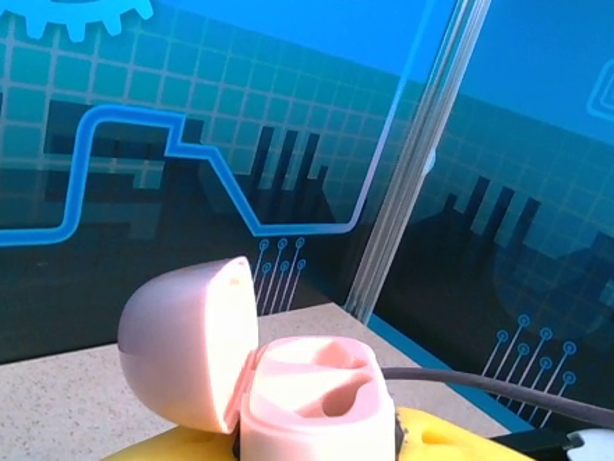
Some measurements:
Measure the straight-line distance from the surface at <317, 80> to the pinkish-beige charging case at <320, 453>.
A: 70.2 cm
B: 43.6 cm
-> A
Give me the range from the camera to the pinkish-beige charging case at <320, 453>.
A: 6.1 cm
B: 3.5 cm
-> A
How far into the scene is the surface at <295, 430>, counting from the camera?
A: 9.0 cm
B: 6.2 cm
C: 4.2 cm
D: 2.9 cm
-> B
